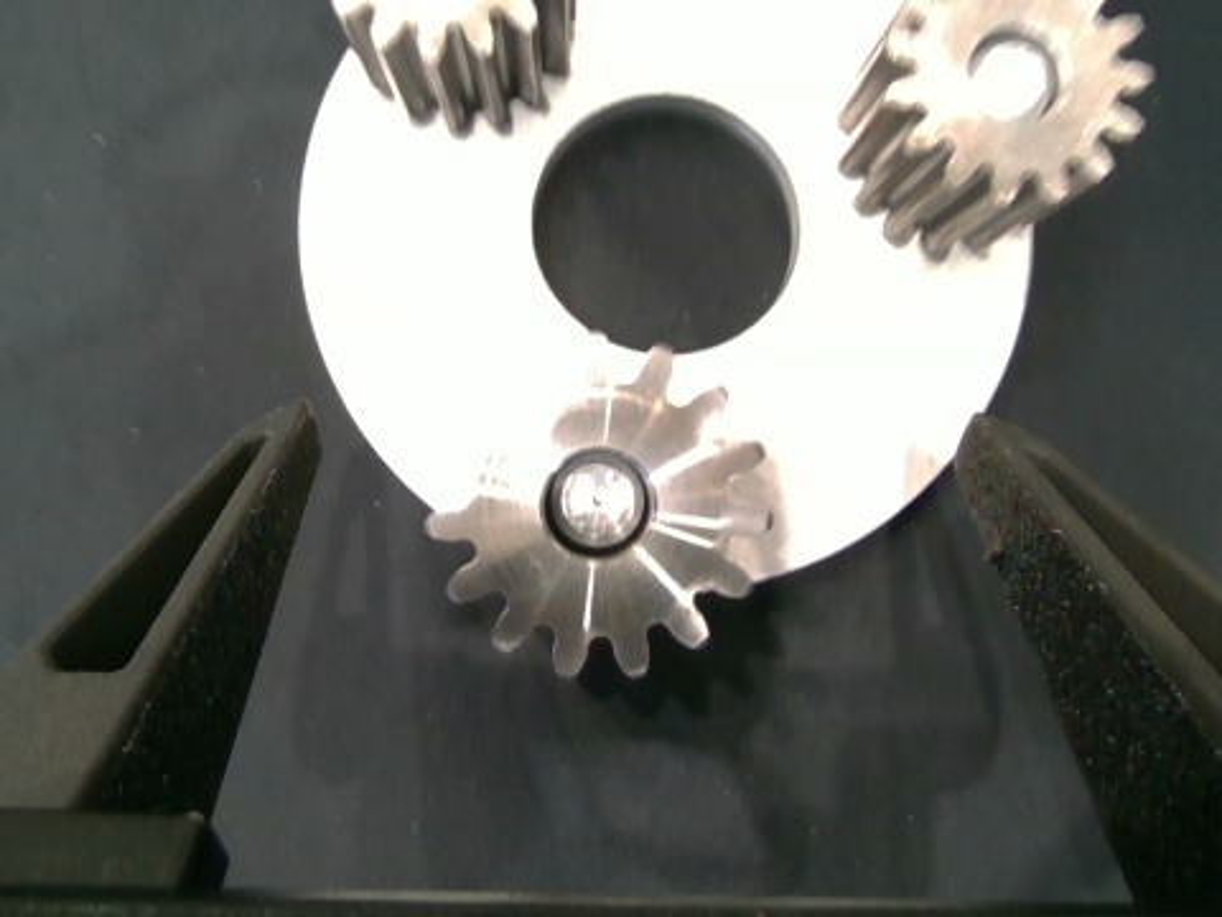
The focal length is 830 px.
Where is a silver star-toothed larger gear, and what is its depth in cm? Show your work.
Pixel: (612, 520)
Edge pixels: (495, 637), (726, 441)
Span in pixels = √((726 − 495)² + (637 − 441)²) = 303 px
Actual span ≈ 4.4 cm
Distance from the camera = focal length × actual span ÷ span in pixels = 830 × 4.4 ÷ 303 = 12.1 cm
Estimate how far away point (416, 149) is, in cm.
16.4
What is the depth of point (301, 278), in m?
0.16
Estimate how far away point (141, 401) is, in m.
0.16
